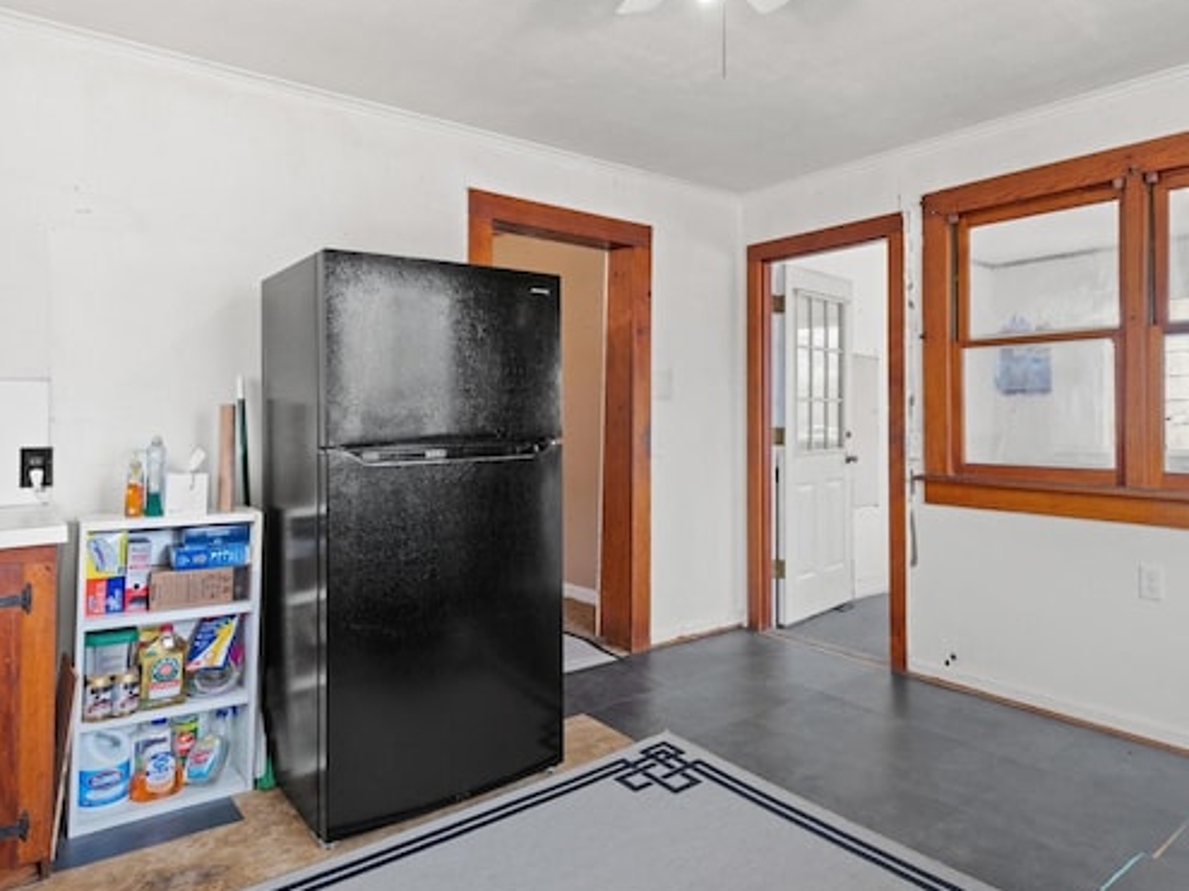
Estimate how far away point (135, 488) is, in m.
2.41
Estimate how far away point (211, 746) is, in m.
2.52
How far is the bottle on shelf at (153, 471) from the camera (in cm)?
244.5
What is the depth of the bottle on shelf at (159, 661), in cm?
238.3
